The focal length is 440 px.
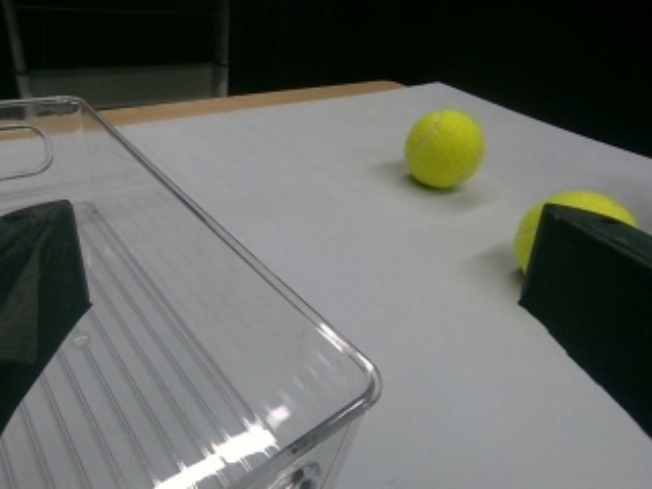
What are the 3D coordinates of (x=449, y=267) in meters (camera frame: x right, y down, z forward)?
(0.081, 0.016, 0.303)

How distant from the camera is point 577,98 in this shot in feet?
2.787

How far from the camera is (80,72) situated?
140.6 centimetres

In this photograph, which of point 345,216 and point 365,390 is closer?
point 365,390

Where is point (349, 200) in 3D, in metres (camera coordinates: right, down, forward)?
(0.018, -0.035, 0.357)

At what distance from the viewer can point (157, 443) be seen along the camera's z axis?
0.164 m

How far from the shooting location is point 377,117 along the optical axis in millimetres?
551

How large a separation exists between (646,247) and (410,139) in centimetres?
31.9

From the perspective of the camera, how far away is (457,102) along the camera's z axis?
0.664 meters

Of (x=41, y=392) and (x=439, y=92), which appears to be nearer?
(x=41, y=392)

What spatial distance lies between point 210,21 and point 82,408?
1725 mm

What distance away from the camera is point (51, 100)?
0.231 m

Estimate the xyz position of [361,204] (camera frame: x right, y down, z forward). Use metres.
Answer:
(0.027, -0.031, 0.354)

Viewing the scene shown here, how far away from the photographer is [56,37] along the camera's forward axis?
1315 mm

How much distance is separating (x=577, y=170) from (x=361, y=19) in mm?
1097

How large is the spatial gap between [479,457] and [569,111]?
850mm

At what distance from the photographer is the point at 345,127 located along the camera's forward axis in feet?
1.639

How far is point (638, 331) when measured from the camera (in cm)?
7.1

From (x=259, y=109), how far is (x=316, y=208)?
0.742ft

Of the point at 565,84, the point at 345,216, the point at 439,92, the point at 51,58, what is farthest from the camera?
the point at 51,58

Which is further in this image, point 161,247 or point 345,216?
point 345,216

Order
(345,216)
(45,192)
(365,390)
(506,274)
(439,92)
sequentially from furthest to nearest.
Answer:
(439,92) → (345,216) → (506,274) → (45,192) → (365,390)

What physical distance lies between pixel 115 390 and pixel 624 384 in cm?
17.6
